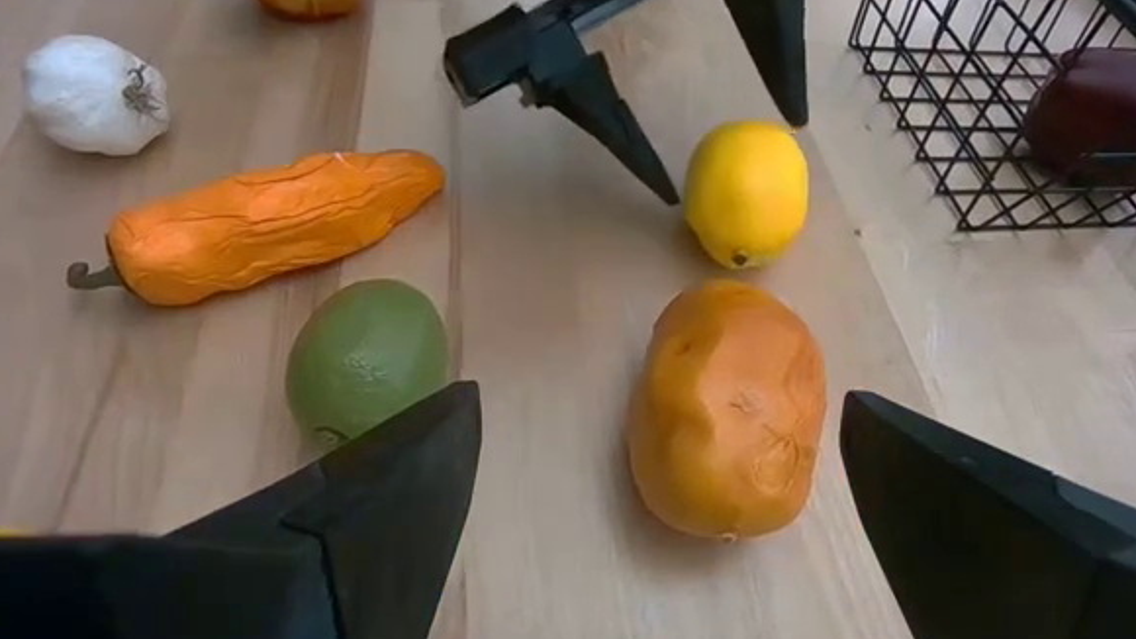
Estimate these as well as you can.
Question: If you read the image row by row starting at the bottom edge, which of the dark red apple or the carrot comes up first?
A: the carrot B: the dark red apple
Answer: A

Question: Measuring horizontal pixel position from the image's left edge, is the dark red apple nearer to that edge than the carrot?
A: no B: yes
Answer: A

Question: Scanning this photo from bottom to top, which of the carrot or the dark red apple do you reach last?
A: the dark red apple B: the carrot
Answer: A

Question: Rotate the picture so its left edge becomes the top. Is the carrot now below or above the dark red apple?
A: below B: above
Answer: B

